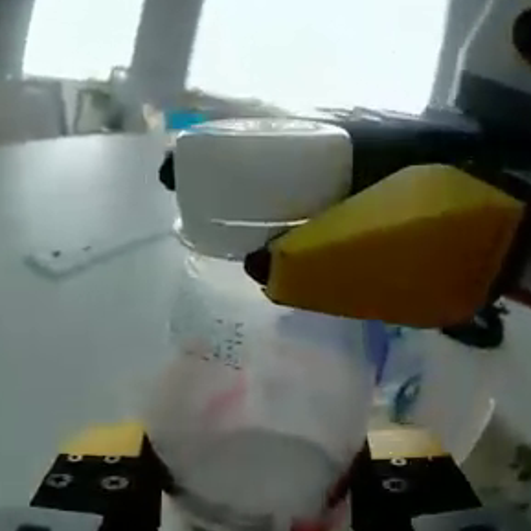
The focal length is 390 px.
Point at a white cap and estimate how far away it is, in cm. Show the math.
Position in the image: (248, 173)
Edges: (177, 191), (349, 180)
Span in the image = √((349 - 177)² + (191 - 180)²) = 172 px
Physical span ≈ 3.1 cm
Depth = focal length × physical span / span in the image = 390 × 3.1 / 172 = 7.0 cm
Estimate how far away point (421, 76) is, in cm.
209.8
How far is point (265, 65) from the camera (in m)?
2.51
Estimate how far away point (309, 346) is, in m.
0.08
